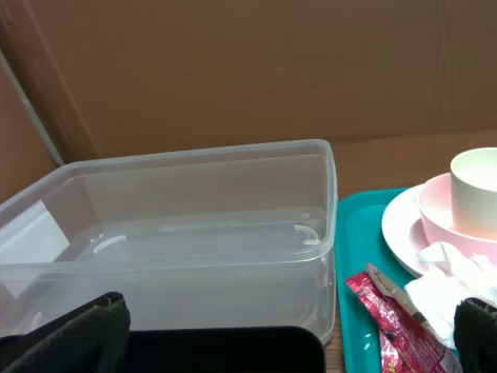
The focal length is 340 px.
* **in-plane offset from the tool axis to the red wrapper at pixel (432, 362):** 9 centimetres right / 12 centimetres down
* **forward distance from the jaw tips along the approach axis to the red wrapper at pixel (432, 362):** 8 centimetres
